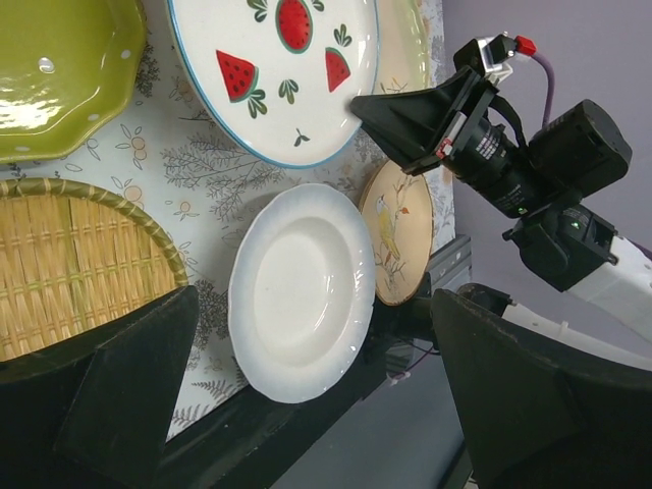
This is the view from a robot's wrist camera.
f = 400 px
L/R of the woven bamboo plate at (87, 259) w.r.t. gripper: left
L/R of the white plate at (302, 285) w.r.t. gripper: left
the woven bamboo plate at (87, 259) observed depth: 0.254 m
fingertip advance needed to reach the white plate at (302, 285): 0.154 m
